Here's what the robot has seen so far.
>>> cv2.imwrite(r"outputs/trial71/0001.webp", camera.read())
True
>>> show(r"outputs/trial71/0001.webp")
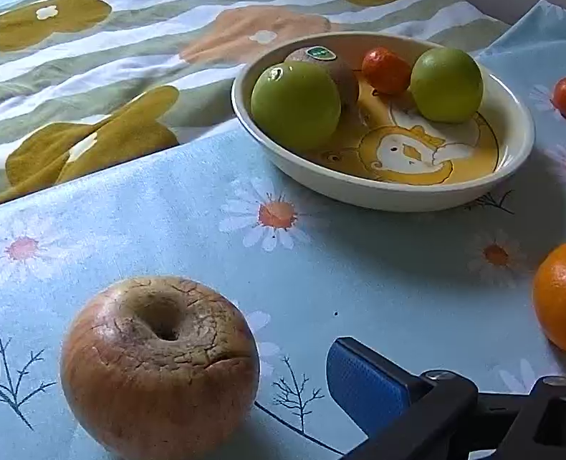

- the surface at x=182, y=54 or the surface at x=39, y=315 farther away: surface at x=182, y=54
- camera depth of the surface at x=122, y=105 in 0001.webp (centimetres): 75.0
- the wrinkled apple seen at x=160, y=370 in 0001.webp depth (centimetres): 16.1
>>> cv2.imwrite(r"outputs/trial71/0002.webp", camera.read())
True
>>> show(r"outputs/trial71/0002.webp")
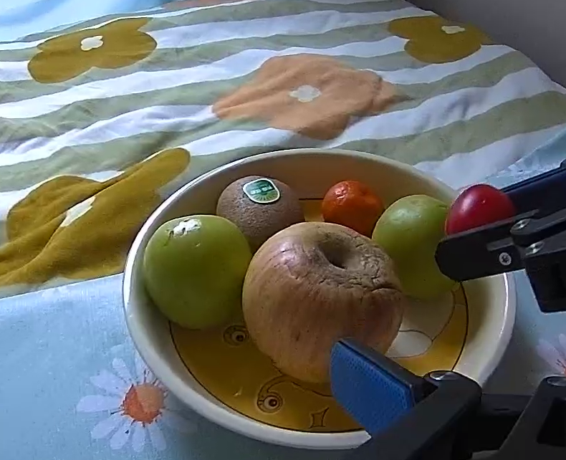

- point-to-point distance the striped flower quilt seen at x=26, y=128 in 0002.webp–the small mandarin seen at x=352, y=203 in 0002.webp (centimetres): 68.8
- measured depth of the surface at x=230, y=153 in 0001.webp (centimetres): 34.4
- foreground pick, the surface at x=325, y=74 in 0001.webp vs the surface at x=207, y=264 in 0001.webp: surface at x=207, y=264 in 0001.webp
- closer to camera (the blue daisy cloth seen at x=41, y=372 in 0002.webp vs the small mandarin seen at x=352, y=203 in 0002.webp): blue daisy cloth
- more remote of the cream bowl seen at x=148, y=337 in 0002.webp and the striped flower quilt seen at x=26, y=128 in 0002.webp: striped flower quilt
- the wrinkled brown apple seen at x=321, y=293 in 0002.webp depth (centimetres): 21.0
